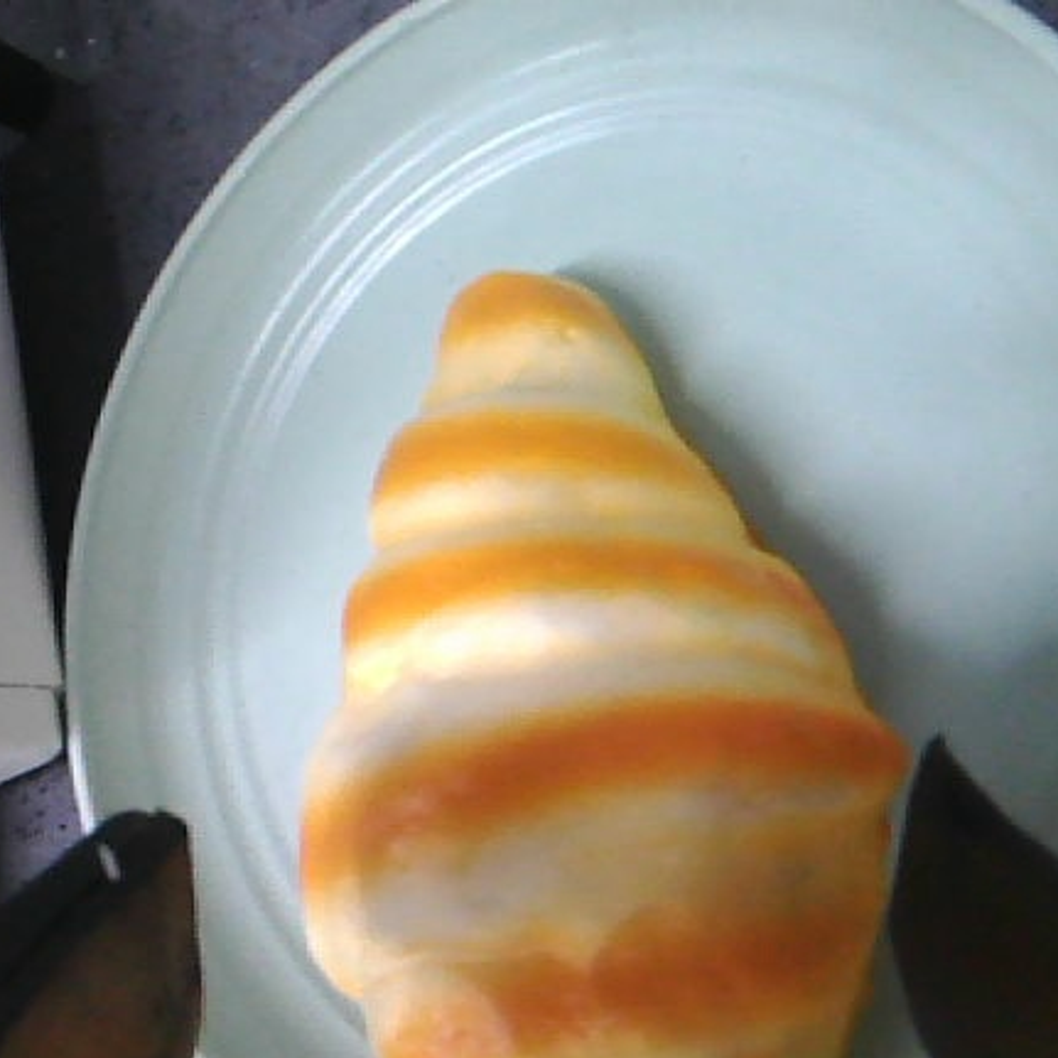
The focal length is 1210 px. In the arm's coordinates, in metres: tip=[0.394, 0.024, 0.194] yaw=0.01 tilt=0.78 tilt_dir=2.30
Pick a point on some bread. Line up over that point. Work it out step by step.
Bread: pixel (595, 786)
Going straight down, the gripper lands at: (619, 883)
Error right in the image ≈ -0.001 m
Error up in the image ≈ 0.010 m
Image right, in the arm's axes = (cos(yaw), sin(yaw)) = (cos(0.01), sin(0.01)) = (1.000, 0.010)
Image up, in the arm's axes = (-sin(yaw), cos(yaw)) = (-0.010, 1.000)
Move = error right × image right + error up × image up = -0.001 × (1.000, 0.010) + 0.010 × (-0.010, 1.000) = (-0.001, 0.010) m
New position = tip + move = (0.394, 0.024) + (-0.001, 0.010) = (0.393, 0.034) m
Length of the move = √((-0.001)² + 0.010²) = 0.010 m
Lined up to begin with (within 0.02 m)? 0.010 < 0.02, so yes
